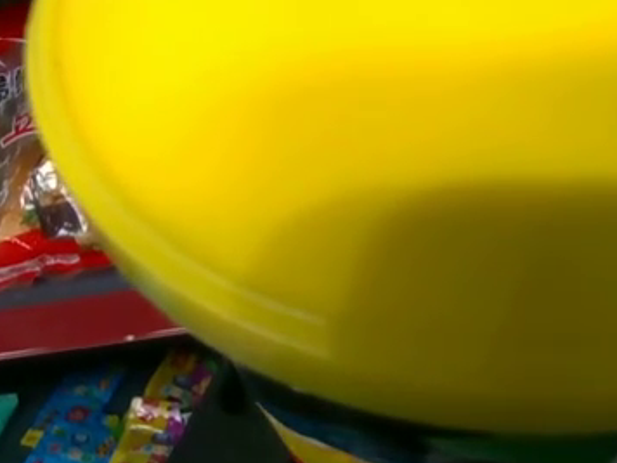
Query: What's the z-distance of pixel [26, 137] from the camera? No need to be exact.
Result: about 50 cm
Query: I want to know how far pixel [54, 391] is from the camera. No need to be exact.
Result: about 92 cm
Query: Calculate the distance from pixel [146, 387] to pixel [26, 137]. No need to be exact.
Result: about 49 cm
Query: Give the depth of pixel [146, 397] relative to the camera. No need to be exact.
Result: about 86 cm
